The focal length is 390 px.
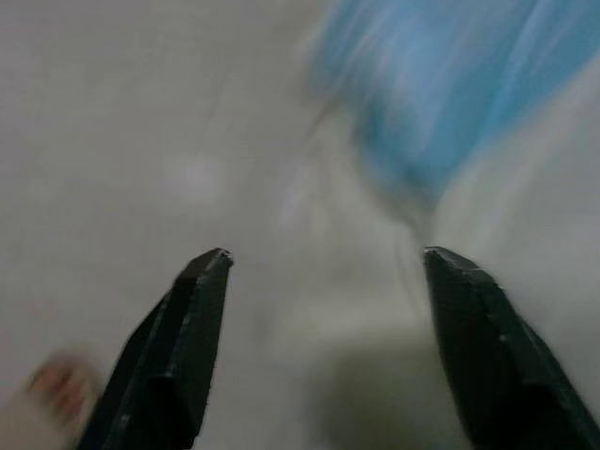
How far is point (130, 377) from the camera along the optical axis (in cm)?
6.9

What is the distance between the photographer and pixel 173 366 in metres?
0.07

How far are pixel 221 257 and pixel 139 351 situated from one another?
0.119 ft

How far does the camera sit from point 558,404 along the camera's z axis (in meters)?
0.06

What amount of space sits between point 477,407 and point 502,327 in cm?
1.8

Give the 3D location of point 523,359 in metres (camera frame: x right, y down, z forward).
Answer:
(0.040, 0.024, 0.069)

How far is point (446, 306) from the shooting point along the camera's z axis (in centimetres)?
9.5

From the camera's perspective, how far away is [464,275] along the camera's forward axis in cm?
8.7

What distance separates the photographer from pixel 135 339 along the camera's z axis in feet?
0.25

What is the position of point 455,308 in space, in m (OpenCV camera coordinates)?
(0.036, 0.019, 0.089)

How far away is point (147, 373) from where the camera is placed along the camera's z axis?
0.227ft

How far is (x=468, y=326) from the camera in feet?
0.27

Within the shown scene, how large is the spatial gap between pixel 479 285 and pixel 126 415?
0.07 metres

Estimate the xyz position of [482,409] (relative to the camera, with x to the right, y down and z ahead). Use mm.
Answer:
(37, 37, 77)

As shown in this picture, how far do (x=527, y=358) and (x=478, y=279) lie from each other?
0.064ft

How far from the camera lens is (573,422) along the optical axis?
62mm

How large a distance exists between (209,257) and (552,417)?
0.267ft
